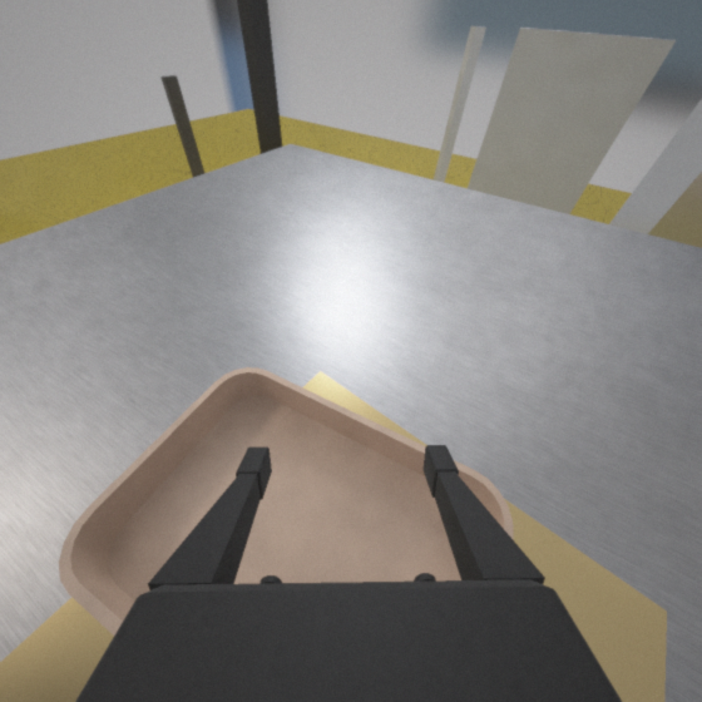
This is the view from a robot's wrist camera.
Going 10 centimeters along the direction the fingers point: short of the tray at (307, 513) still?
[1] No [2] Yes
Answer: [1]
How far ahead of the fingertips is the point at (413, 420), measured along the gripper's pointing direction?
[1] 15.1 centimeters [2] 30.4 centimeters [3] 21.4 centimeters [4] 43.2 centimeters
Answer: [1]
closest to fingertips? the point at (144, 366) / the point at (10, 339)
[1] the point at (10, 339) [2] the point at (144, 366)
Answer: [2]
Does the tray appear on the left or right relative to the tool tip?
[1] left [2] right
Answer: [1]
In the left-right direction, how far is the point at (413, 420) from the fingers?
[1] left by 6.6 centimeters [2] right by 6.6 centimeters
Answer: [2]
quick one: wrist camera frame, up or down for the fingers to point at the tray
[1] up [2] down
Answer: [2]
